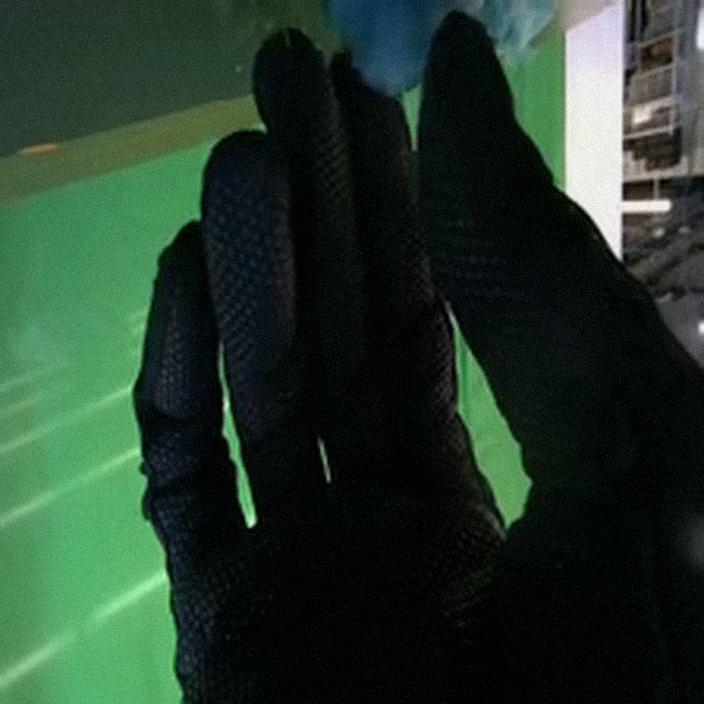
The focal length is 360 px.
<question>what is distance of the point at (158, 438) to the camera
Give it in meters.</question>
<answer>0.102 m</answer>
